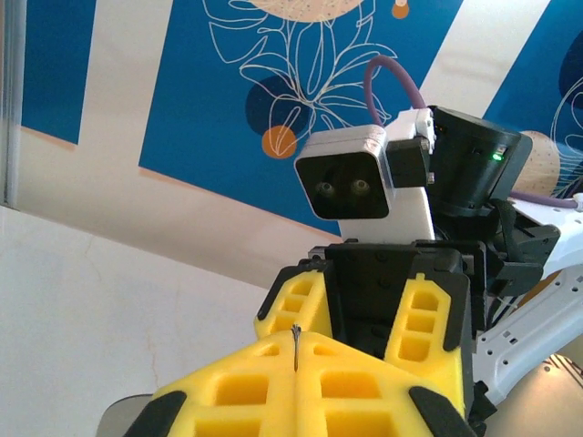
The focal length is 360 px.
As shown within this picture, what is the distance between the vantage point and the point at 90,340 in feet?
1.50

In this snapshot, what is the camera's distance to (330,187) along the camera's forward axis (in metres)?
0.17

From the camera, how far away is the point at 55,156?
649mm

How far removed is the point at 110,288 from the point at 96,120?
0.30 m

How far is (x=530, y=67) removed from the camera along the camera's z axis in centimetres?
58.0

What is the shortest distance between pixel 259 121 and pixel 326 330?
1.641ft

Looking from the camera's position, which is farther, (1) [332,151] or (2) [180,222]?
(2) [180,222]

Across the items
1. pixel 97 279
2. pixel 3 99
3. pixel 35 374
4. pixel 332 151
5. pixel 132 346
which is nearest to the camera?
pixel 332 151

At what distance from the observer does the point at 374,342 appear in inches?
7.83

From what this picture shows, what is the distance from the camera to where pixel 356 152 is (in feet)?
0.51

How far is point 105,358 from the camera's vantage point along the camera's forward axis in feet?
1.46

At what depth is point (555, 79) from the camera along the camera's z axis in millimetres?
587

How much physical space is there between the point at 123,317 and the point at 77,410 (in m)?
0.14

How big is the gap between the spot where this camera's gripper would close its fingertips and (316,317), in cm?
7.6

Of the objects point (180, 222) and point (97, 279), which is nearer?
point (97, 279)

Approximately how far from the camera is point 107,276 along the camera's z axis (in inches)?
22.28

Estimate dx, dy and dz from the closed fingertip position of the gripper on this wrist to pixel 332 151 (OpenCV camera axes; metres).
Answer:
(0.017, -0.065, 0.068)

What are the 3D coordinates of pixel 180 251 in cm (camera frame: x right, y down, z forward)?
(-22.7, 6.9, 72.9)

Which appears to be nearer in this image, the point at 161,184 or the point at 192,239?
the point at 161,184

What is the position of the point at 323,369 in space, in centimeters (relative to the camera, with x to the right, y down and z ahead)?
(0.6, 3.0, 7.1)

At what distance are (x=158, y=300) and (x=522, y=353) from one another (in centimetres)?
49.8

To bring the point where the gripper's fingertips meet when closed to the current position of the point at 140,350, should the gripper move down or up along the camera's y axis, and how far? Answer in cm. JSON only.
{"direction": "down", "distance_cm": 14.1}

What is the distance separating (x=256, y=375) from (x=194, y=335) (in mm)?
494

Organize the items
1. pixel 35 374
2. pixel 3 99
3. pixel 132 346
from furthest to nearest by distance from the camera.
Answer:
pixel 3 99
pixel 132 346
pixel 35 374

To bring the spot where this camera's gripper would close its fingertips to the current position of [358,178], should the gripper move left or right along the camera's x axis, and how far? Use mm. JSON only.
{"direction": "right", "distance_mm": 29}

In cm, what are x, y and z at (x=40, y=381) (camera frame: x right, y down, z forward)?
(-27.8, 18.2, 39.2)

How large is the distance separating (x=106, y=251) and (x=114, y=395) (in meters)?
0.28
